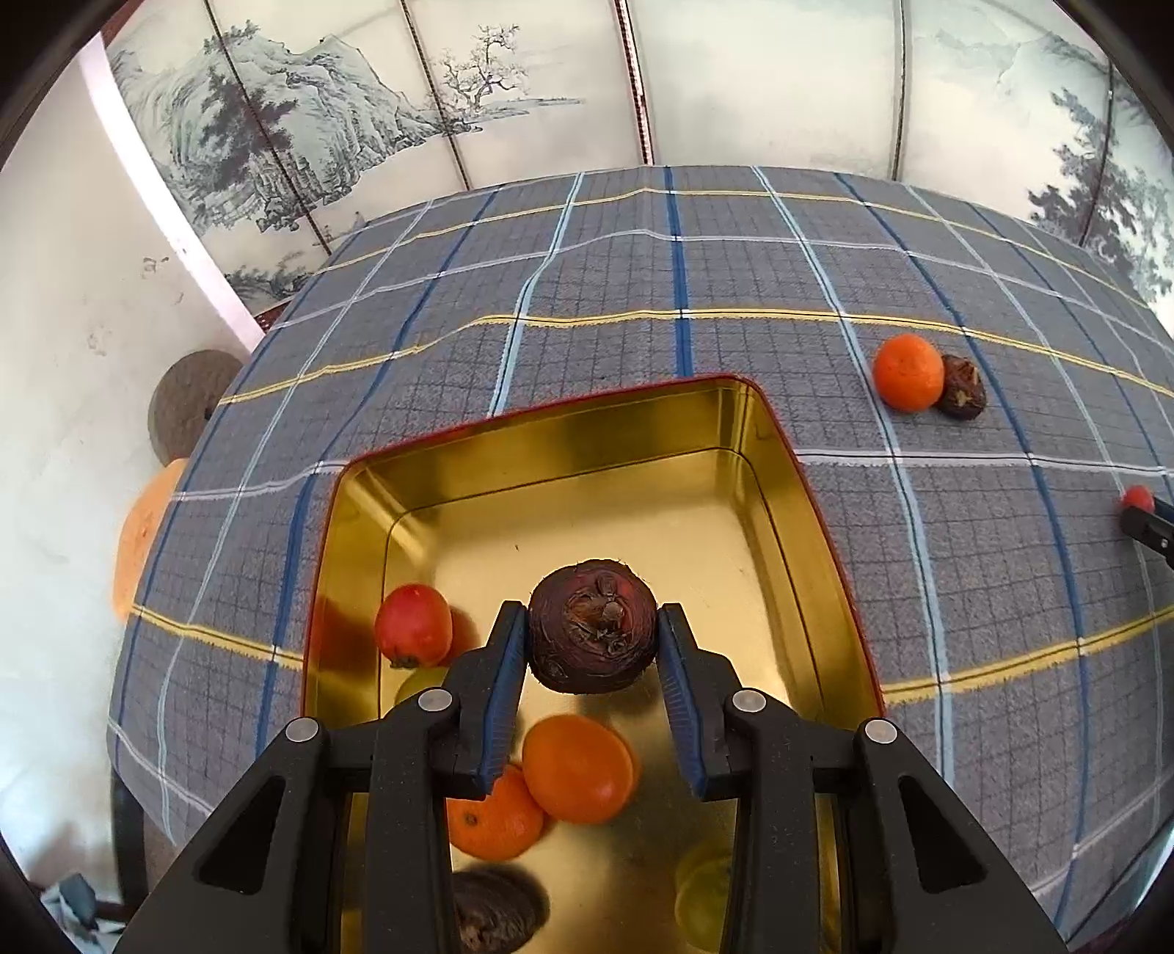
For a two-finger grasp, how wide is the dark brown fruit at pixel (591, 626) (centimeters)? 3.0cm or so.
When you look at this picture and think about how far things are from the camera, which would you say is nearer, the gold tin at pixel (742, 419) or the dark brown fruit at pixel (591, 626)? I'd say the dark brown fruit.
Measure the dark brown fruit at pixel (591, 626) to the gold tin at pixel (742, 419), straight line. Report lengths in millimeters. I'd say 108mm.
